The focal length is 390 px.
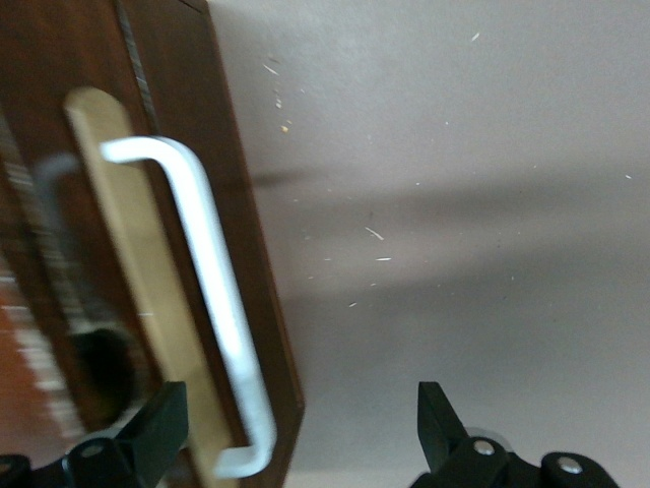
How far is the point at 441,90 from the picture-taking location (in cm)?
27.3

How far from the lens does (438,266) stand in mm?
314

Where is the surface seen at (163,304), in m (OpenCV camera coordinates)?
(-0.068, 0.023, 0.162)

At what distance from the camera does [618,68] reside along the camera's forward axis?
0.254 meters

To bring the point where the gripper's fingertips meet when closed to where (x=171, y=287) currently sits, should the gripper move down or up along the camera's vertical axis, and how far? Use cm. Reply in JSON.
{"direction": "up", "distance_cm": 4.6}

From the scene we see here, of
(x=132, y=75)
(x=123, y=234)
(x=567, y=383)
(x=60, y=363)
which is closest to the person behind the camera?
(x=60, y=363)

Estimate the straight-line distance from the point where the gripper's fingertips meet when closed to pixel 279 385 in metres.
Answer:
0.159

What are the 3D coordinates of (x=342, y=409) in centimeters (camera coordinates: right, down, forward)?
(1.4, 15.2, 37.1)

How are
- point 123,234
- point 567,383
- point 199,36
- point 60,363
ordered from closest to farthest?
point 60,363, point 123,234, point 199,36, point 567,383

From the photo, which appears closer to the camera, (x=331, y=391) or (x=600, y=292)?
(x=600, y=292)

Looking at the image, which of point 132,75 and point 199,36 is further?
point 199,36

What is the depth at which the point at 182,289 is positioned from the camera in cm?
17.8

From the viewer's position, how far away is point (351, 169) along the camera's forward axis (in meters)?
0.299

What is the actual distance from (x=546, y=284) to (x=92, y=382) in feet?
1.005

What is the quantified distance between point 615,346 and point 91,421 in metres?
0.363

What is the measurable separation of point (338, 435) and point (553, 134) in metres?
0.319

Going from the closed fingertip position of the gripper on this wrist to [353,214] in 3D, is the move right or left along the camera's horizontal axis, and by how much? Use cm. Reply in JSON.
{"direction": "right", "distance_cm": 3.1}

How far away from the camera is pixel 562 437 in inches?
13.76

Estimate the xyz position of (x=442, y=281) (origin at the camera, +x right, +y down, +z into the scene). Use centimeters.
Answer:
(9.2, 2.6, 31.8)

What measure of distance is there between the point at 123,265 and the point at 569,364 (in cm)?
34.3

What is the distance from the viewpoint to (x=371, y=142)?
29.0cm

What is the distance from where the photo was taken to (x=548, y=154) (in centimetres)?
27.6

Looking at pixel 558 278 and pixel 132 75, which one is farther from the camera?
pixel 558 278

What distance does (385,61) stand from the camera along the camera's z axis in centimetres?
27.1

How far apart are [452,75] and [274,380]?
0.257 m

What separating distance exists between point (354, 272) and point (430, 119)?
0.131 metres

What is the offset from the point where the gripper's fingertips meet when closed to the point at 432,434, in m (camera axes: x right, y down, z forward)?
(0.045, -0.001, -0.036)
